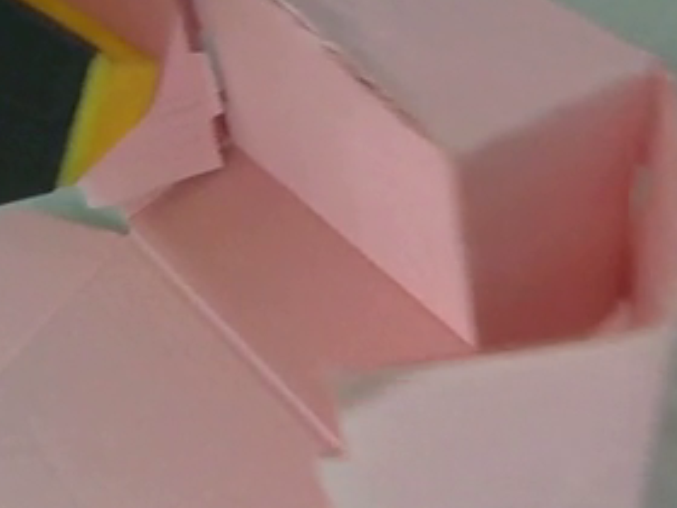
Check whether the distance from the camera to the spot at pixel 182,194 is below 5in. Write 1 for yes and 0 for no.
0
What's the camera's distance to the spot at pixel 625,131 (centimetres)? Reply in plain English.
The camera sees the spot at pixel 625,131 at a depth of 13.3cm.
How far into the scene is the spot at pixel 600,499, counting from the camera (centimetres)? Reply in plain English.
The range from the camera to the spot at pixel 600,499 is 13.2cm.
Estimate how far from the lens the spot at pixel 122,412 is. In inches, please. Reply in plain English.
Along the camera's viewing axis, the spot at pixel 122,412 is 10.3in out.
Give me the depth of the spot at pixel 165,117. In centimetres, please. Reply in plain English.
Looking through the camera, the spot at pixel 165,117 is about 27.1cm away.
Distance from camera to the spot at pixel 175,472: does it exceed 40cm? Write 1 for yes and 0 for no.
0
